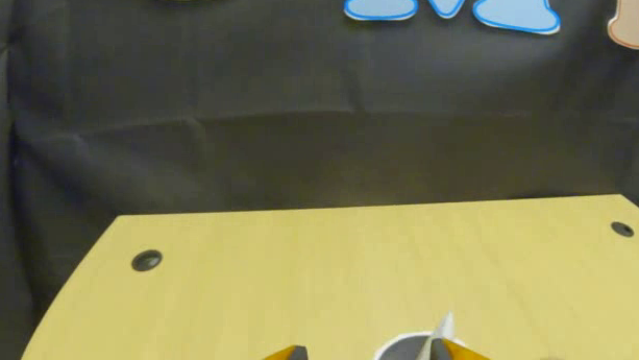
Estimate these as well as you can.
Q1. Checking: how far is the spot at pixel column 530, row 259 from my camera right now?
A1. 46cm

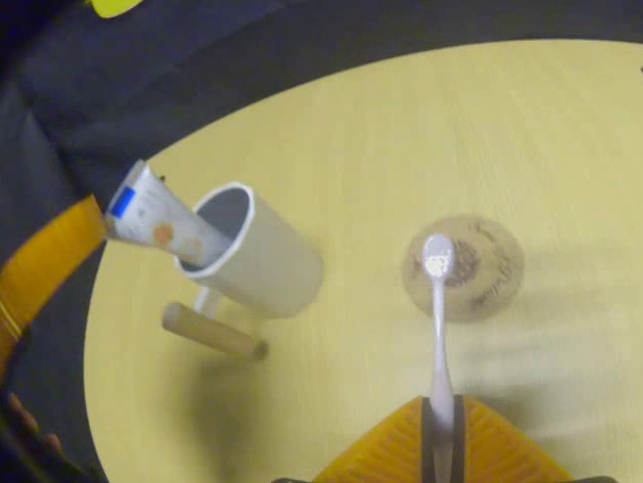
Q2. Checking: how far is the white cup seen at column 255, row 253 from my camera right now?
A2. 20cm

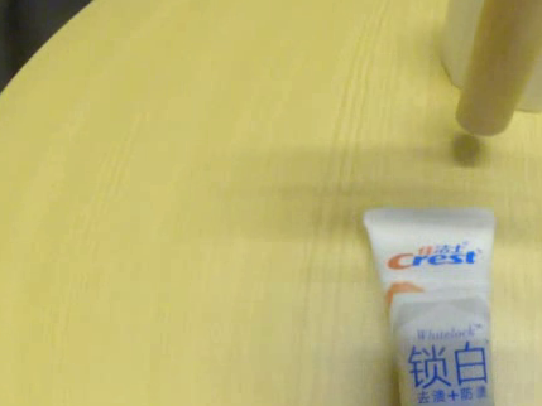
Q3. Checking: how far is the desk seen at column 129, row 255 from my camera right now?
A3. 20cm

